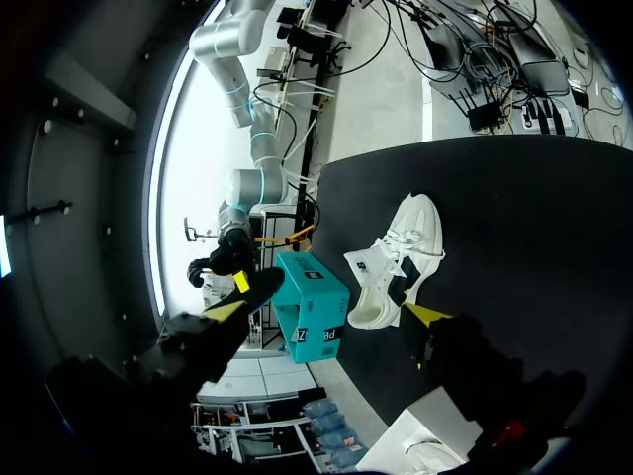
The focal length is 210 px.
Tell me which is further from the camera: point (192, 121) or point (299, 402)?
point (192, 121)

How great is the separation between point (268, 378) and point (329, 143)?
11.793ft

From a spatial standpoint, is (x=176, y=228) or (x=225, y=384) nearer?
(x=225, y=384)

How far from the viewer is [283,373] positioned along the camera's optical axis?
8.944ft

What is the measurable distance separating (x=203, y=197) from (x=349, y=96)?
251.0 cm

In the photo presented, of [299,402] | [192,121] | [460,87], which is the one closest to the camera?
[460,87]

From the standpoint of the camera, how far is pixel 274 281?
0.373m

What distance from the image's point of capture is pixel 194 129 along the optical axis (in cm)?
247.8

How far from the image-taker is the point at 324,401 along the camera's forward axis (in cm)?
206.1

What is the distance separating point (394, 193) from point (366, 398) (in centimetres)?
59.2

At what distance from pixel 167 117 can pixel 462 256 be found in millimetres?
3520

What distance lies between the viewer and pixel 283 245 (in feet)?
10.738

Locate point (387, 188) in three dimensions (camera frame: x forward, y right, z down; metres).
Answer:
(0.488, 0.161, -0.108)

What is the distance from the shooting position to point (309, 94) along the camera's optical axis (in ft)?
9.988

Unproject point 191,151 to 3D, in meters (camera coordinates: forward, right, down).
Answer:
(2.547, -1.979, -1.223)

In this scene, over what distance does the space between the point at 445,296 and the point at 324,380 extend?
9.442 feet

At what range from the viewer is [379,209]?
1.693ft

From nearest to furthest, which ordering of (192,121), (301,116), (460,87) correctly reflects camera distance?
(460,87) < (192,121) < (301,116)

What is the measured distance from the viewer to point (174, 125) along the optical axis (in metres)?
2.316

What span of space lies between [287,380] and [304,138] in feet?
12.913

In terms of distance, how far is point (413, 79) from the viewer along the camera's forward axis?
47.65 inches

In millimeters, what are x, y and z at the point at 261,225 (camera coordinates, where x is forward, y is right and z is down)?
(2894, -856, -104)
